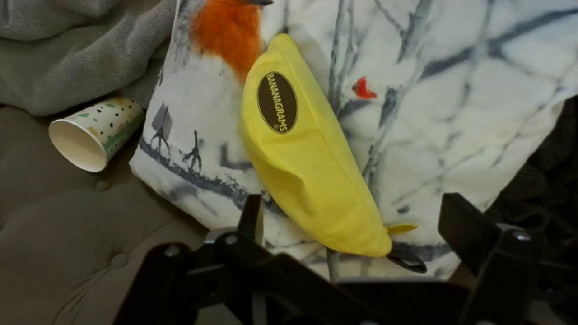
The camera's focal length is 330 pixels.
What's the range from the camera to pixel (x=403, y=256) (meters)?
0.304

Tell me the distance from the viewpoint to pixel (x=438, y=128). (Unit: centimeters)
26.7

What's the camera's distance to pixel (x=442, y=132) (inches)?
10.5

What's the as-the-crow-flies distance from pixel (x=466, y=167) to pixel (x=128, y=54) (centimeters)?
42.8

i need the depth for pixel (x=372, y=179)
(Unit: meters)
0.290

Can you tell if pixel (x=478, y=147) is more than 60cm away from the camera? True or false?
false

